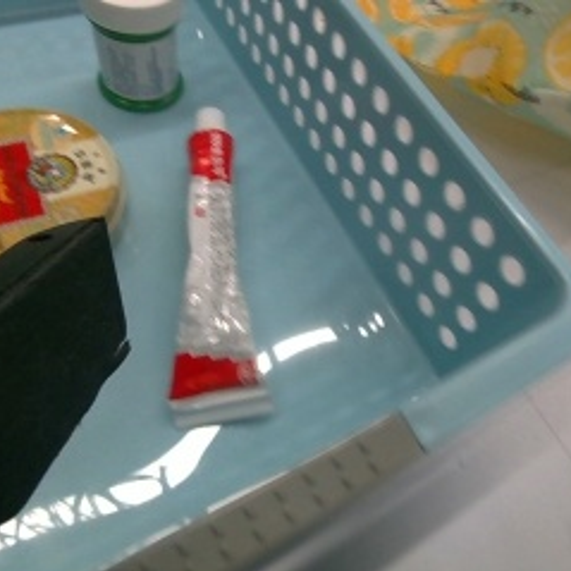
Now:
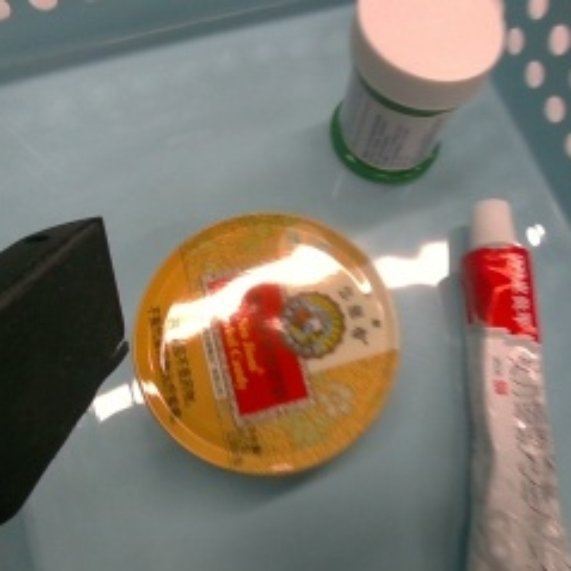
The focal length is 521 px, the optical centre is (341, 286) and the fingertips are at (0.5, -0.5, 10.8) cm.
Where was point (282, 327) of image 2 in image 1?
[29, 175]
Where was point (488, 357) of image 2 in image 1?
[192, 195]
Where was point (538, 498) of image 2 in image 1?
[222, 275]
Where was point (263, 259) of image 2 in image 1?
[18, 135]
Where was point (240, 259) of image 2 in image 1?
out of view
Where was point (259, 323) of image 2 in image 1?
[11, 173]
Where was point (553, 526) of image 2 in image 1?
[230, 289]
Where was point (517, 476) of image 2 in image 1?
[208, 264]
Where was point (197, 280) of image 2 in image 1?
out of view
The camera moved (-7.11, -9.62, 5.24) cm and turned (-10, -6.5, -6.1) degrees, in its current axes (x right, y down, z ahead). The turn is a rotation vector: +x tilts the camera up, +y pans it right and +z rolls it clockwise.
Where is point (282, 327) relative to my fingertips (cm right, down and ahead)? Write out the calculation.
Match in image 1: (29, 175)
Lens distortion: small
Corrected for the turn = (29, 175) rotated by (10, 6.5, 6.1) degrees = (107, 55)
Shift in y = 55 - 327 = -272 px
Pixels from centre = 55 - 286 = -231 px
Depth = (focal length * move down - pixels from centre * move ahead) / shift = (521 * (-9.62) - (-231) * 5.24) / (-272) = (-5012.02 - (-1210.44)) / (-272) = -3801.58 / (-272) = 14.0 cm
Right of the camera = (x - centre x) * depth / focal length = (282 - 341) * 14.0 / 521 = -1.6 cm
Down from the camera = (y - centre y) * depth / focal length = (327 - 286) * 14.0 / 521 = 1.1 cm
Offset = (right, down, depth) - fingertips = (-1.6, 1.1, 14.0) - (0.5, -0.5, 10.8) = (-2.1, 1.6, 3.2) cm
Between the fingers? no
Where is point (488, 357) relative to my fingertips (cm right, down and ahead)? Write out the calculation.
Match in image 1: (192, 195)
Lens distortion: small
Corrected for the turn = (192, 195) rotated by (10, 6.5, 6.1) degrees = (264, 88)
Shift in y = 88 - 357 = -269 px
Pixels from centre = 88 - 286 = -198 px
Depth = (focal length * move down - pixels from centre * move ahead) / shift = (521 * (-9.62) - (-198) * 5.24) / (-269) = (-5012.02 - (-1037.52)) / (-269) = -3974.5 / (-269) = 14.8 cm
Right of the camera = (x - centre x) * depth / focal length = (488 - 341) * 14.8 / 521 = 4.2 cm
Down from the camera = (y - centre y) * depth / focal length = (357 - 286) * 14.8 / 521 = 2.0 cm
Offset = (right, down, depth) - fingertips = (4.2, 2.0, 14.8) - (0.5, -0.5, 10.8) = (3.7, 2.5, 4.0) cm
Between the fingers? no
